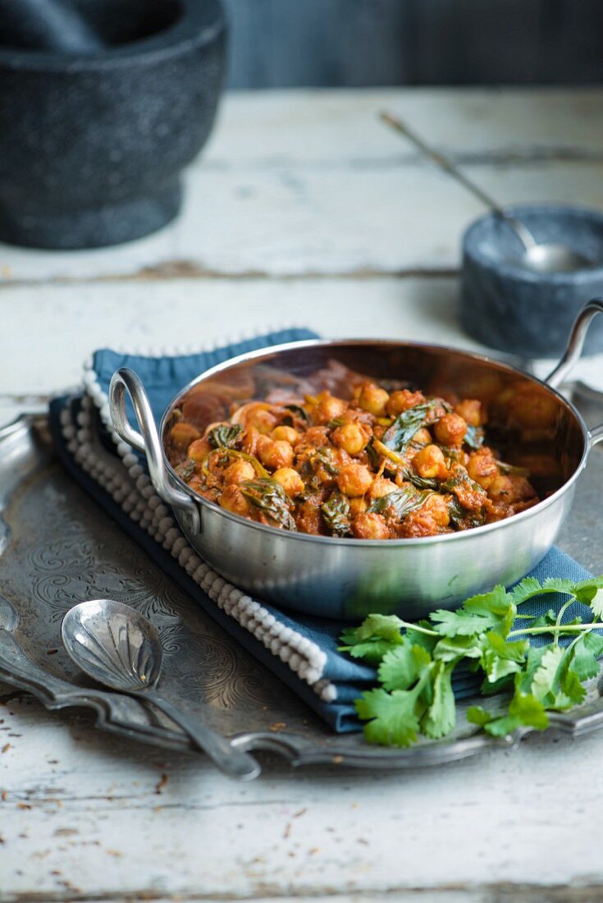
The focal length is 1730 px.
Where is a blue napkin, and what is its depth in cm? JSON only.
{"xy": [314, 630], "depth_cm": 61.2}
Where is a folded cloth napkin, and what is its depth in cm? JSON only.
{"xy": [173, 552], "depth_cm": 65.7}
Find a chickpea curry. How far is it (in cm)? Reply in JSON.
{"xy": [352, 463], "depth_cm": 64.0}
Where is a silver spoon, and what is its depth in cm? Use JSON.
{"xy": [527, 240], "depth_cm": 88.9}
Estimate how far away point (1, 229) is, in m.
0.974
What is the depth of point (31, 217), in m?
0.956
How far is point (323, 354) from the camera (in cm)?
72.7
